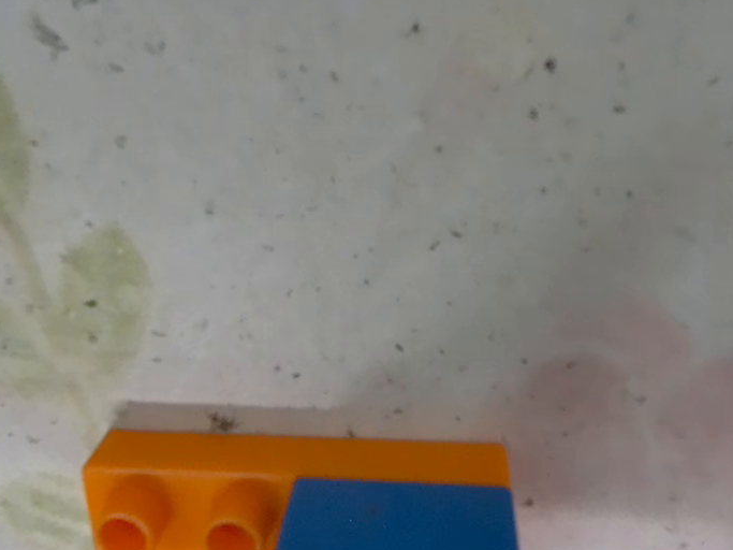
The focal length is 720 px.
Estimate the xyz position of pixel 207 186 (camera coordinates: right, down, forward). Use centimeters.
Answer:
(-2.2, -1.2, 10.2)

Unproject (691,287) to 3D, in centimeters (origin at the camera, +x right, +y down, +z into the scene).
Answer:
(4.6, 0.2, 10.0)

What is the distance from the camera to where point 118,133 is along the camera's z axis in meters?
0.100

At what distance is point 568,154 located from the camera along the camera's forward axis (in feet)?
0.312

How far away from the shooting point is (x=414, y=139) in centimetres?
9.6

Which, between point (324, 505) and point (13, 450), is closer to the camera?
point (324, 505)

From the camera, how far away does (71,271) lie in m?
0.108

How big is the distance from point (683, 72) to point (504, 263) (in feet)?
0.107

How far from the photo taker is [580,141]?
94 millimetres

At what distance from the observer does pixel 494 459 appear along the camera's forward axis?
11.0 centimetres

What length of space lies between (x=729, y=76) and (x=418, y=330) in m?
0.052

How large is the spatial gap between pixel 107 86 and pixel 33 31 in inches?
0.44

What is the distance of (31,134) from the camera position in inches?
4.00

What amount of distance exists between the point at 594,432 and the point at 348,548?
42mm

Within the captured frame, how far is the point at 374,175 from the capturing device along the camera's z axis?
0.099 m

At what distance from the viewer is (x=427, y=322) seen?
4.17 inches

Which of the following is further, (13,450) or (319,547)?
(13,450)

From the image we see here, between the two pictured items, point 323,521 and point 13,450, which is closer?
point 323,521

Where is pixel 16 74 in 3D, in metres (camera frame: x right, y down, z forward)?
(-0.047, -0.025, 0.099)

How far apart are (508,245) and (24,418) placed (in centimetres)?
8.1
